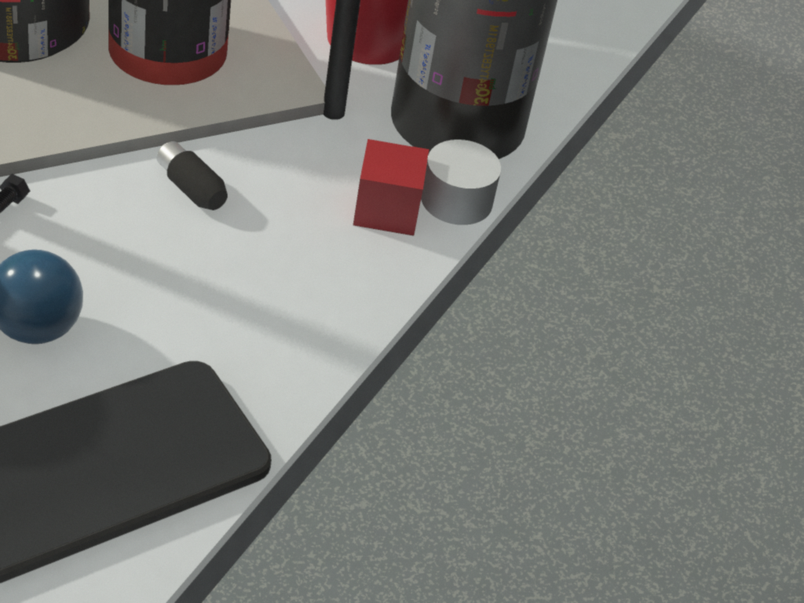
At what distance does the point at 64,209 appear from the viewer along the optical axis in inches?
31.56

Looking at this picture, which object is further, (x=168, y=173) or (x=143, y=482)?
(x=168, y=173)

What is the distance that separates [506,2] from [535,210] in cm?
107.6

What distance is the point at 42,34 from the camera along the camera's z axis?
0.851 metres

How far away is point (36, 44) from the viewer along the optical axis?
85.3 cm

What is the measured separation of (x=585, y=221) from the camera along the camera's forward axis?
6.115ft

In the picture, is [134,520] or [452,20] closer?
[134,520]

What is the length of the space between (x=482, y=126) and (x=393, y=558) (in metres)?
0.724

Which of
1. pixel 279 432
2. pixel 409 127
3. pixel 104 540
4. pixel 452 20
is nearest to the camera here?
pixel 104 540

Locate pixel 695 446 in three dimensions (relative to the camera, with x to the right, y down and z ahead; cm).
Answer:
(29.9, 14.8, 164.1)

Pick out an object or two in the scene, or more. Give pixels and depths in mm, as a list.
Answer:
- ball (38, 297): 707 mm
- cube (390, 187): 801 mm

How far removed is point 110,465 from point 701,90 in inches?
59.84

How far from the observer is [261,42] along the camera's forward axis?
2.973 ft

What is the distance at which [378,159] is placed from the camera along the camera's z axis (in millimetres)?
811

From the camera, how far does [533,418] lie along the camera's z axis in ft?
5.373

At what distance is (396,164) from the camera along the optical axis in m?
0.811

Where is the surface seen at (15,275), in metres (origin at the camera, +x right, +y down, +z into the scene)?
(-0.170, -0.011, 0.709)

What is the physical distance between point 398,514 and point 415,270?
757 millimetres
